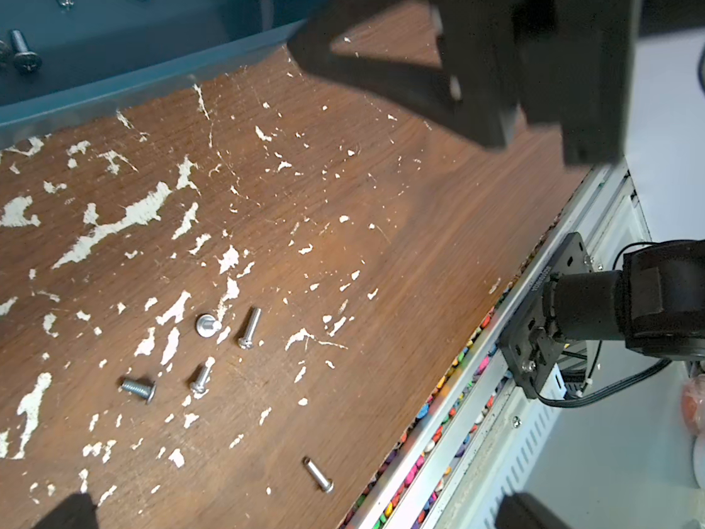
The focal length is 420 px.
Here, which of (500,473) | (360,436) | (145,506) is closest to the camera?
(145,506)

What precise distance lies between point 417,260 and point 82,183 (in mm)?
244

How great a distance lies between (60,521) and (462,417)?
1.107 ft

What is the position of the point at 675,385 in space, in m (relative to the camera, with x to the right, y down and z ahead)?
(0.468, 0.169, 0.697)

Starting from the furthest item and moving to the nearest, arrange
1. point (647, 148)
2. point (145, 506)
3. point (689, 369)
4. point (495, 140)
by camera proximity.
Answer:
point (689, 369) > point (647, 148) > point (145, 506) > point (495, 140)

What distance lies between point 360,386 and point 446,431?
0.102 metres

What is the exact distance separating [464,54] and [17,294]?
0.193 meters

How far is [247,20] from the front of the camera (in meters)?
0.260

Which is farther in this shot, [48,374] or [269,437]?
[269,437]

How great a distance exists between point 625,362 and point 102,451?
609 millimetres

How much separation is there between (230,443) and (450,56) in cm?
20.3

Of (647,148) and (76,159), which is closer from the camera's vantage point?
(76,159)

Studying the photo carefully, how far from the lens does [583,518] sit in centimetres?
47.4

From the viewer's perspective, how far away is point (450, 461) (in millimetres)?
352

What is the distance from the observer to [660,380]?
66.0cm

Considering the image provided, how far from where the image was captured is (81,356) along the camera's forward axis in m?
0.181

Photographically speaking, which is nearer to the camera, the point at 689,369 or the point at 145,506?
the point at 145,506

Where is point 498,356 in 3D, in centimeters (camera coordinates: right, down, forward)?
(13.0, 7.9, 41.2)

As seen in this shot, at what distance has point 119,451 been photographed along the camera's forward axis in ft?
0.617

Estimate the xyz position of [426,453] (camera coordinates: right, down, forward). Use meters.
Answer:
(0.055, 0.138, 0.339)

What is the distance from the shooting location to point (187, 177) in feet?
0.741

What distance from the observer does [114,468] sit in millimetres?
186

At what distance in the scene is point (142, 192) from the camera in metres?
0.208
